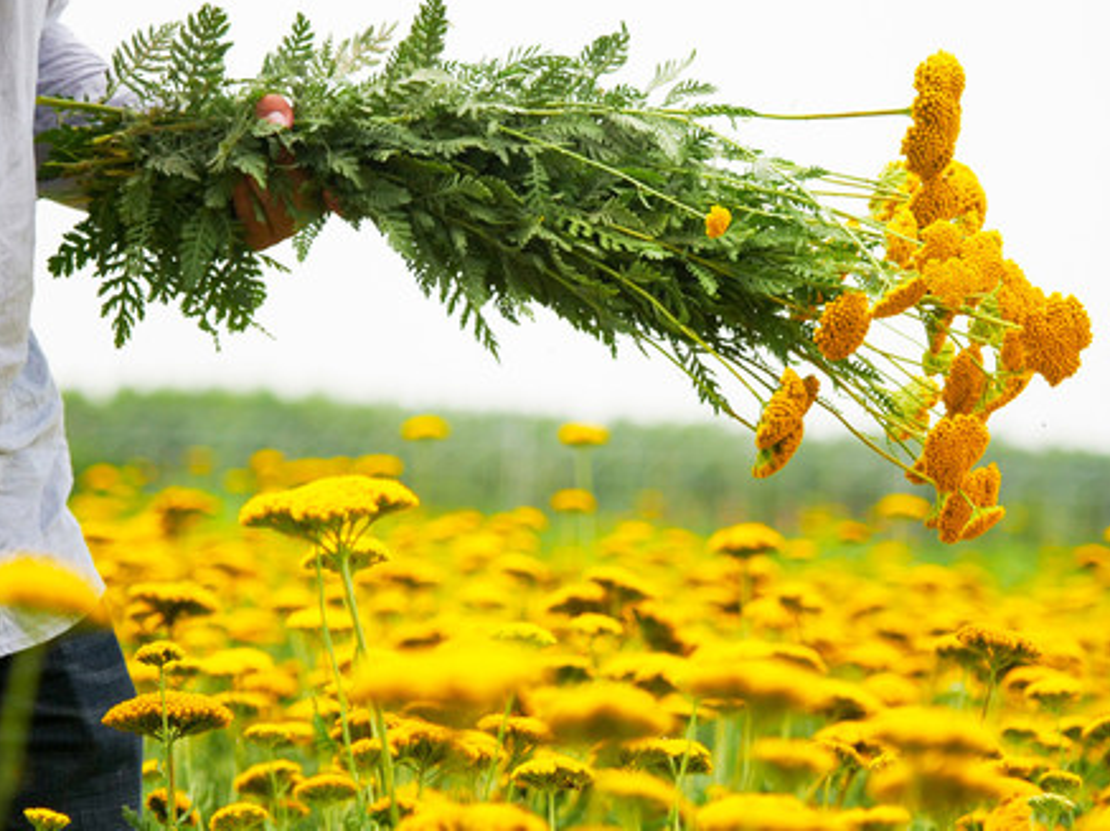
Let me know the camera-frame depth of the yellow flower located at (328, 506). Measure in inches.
It's roughly 53.8 inches from the lens.

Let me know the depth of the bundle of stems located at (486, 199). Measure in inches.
It's roughly 62.7 inches from the lens.

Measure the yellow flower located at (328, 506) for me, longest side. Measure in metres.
I'd say 0.101 metres.

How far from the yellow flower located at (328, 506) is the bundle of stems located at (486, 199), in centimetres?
My estimate is 30.8 centimetres.

